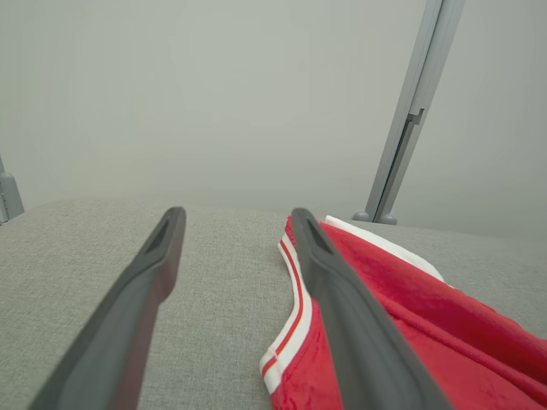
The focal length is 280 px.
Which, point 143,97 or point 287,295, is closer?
point 287,295

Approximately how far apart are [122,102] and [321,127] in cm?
45.7

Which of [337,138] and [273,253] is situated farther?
[337,138]

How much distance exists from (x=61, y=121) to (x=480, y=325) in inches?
33.06

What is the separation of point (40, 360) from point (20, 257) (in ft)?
0.49

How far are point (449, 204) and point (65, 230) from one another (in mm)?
793

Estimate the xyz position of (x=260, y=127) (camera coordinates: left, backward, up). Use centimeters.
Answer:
(3.0, -63.5, 17.5)

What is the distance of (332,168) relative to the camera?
2.235ft

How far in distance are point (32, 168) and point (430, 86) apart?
0.99 metres

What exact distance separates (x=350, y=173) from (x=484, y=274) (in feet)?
1.25

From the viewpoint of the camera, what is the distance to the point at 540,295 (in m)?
0.32

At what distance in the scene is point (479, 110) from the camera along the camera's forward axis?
2.019ft

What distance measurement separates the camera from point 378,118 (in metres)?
0.63

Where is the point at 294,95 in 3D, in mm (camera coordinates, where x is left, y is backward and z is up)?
(-43, -603, 234)

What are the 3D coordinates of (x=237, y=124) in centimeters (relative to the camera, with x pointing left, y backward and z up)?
(8.2, -63.1, 18.3)

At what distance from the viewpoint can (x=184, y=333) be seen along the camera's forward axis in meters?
0.22

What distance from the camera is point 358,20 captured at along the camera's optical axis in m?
0.54

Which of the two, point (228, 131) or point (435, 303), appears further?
point (228, 131)

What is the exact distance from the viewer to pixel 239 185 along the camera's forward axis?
70.4cm

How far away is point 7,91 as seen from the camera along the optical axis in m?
0.58

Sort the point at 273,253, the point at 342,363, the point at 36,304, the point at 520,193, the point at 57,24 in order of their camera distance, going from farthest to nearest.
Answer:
the point at 520,193, the point at 57,24, the point at 273,253, the point at 36,304, the point at 342,363

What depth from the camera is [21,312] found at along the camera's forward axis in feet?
0.70

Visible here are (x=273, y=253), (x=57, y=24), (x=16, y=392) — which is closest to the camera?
(x=16, y=392)
